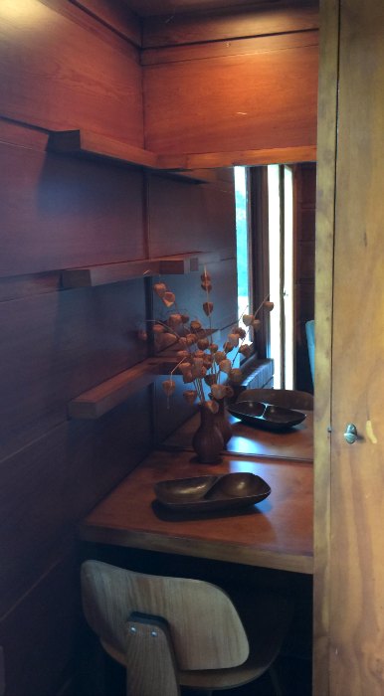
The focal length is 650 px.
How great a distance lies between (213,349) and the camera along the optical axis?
5.98 feet

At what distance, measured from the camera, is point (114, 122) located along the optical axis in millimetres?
1687

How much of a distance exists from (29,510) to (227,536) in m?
0.45

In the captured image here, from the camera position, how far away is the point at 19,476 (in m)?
1.29

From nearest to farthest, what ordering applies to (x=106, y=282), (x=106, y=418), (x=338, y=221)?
(x=338, y=221)
(x=106, y=282)
(x=106, y=418)

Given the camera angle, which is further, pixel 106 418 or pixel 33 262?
pixel 106 418

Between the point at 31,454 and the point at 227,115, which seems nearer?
the point at 31,454

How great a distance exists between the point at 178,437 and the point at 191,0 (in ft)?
4.16

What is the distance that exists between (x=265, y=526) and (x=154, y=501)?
30cm

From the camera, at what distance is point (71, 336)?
1.47 metres

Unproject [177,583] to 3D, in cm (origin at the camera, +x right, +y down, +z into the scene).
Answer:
(-3, 45, 123)

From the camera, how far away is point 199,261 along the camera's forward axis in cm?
185

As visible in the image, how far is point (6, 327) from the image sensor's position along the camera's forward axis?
1.22 metres

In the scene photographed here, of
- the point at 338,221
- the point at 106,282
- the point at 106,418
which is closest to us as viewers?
the point at 338,221

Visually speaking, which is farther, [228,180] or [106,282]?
[228,180]

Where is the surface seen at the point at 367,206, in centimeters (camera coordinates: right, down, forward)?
(32, -26, 119)

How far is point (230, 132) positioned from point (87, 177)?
524 mm

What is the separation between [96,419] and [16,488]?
13.0 inches

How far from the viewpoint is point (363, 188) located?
1.18 meters

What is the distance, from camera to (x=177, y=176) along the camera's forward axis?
1.96 metres

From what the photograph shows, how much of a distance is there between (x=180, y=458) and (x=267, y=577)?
1.42 feet

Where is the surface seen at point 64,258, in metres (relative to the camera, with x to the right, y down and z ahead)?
(-0.28, -0.20, 1.41)

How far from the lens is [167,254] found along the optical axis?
1.95m
